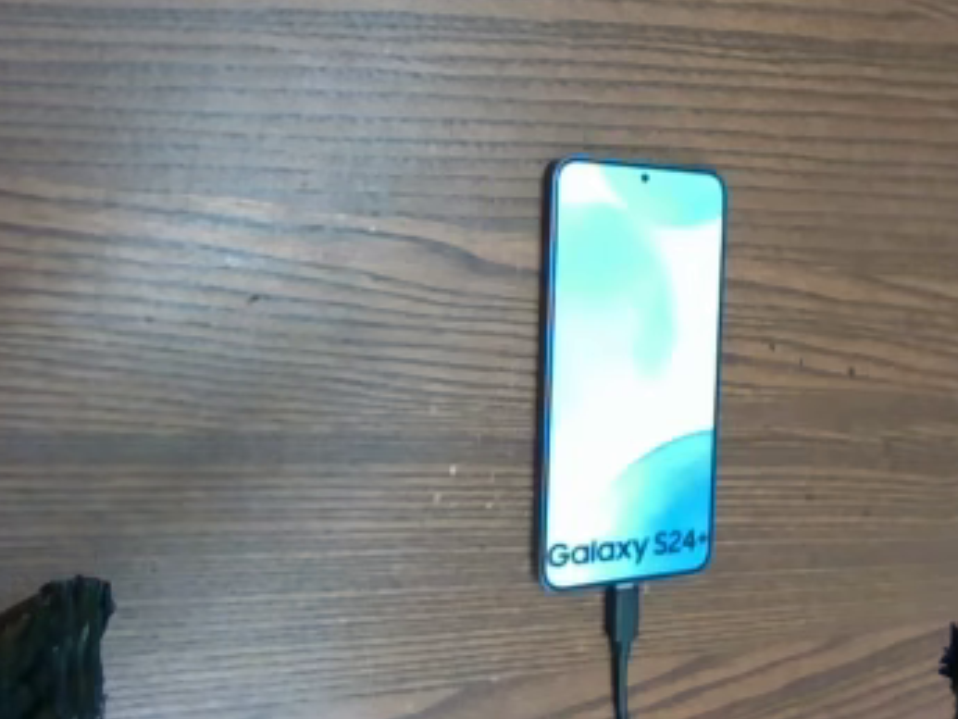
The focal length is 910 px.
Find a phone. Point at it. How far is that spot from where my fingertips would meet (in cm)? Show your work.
Where the fingertips would meet: at (531, 640), depth ≈ 9.5 cm
Phone: at (634, 217), depth ≈ 33.6 cm
Forward = object depth − fingertip depth = 33.6 − 9.5 = 24.1 cm
Right of the fingertips ≈ 3.6 cm
Down from the fingertips ≈ -7.2 cm
Total distance = √(forward² + right² + down²) = √(24.1² + 3.6² + (-7.2)²) = 25.4 cm
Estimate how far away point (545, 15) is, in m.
0.32
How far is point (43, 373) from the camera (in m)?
0.26
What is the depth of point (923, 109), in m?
0.41
